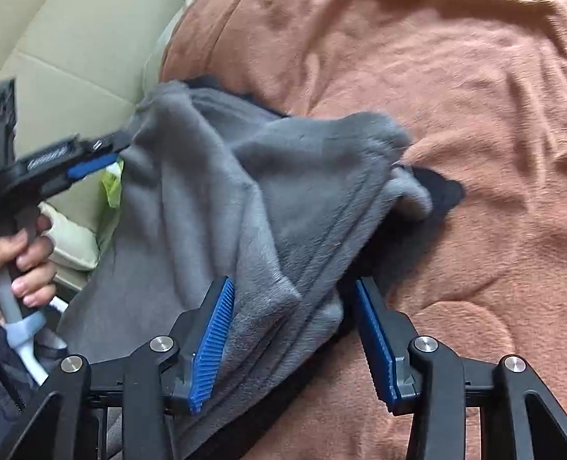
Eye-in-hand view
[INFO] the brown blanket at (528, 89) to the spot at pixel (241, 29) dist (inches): 12.0
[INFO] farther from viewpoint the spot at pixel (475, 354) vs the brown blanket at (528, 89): brown blanket at (528, 89)
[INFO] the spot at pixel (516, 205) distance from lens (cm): 12.4
